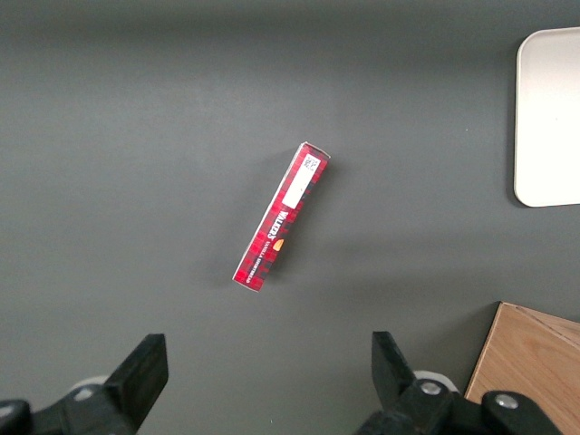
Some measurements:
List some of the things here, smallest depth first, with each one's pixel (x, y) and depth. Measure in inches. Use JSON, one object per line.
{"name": "red plaid box", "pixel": [308, 163], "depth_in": 18.2}
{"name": "white plastic tray", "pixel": [547, 165], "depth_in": 21.9}

